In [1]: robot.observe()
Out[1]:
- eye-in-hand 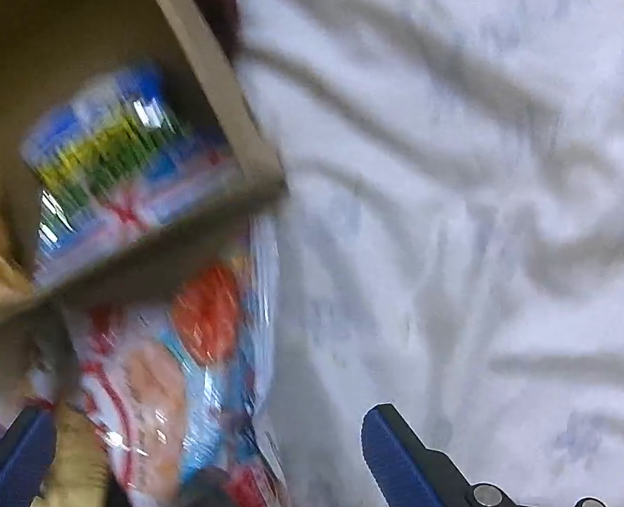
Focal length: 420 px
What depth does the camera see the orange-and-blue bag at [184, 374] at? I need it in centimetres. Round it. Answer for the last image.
13 centimeters
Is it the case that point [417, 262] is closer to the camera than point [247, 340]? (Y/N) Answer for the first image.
N
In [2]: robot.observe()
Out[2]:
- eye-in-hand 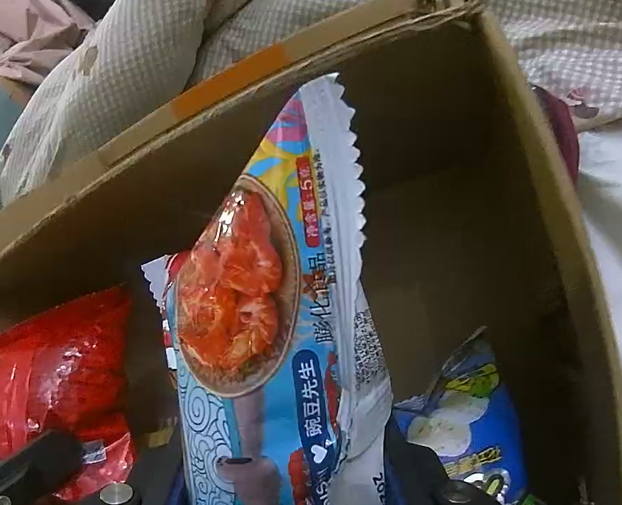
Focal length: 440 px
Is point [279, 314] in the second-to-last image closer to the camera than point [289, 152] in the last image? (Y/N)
N
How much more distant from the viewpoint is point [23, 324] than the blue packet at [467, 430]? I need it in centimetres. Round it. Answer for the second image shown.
4 centimeters
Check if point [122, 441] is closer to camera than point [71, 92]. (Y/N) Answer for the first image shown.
Y
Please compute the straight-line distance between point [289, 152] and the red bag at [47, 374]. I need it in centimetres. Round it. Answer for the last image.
14 centimeters
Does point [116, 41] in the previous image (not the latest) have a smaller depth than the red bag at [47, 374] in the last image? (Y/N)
N
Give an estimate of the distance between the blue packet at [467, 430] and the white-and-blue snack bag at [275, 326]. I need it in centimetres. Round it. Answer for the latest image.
9 centimeters
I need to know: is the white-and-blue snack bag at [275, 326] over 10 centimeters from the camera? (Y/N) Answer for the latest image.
N
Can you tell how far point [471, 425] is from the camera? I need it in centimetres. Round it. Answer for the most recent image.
13 centimeters
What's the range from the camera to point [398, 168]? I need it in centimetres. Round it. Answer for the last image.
19 centimeters
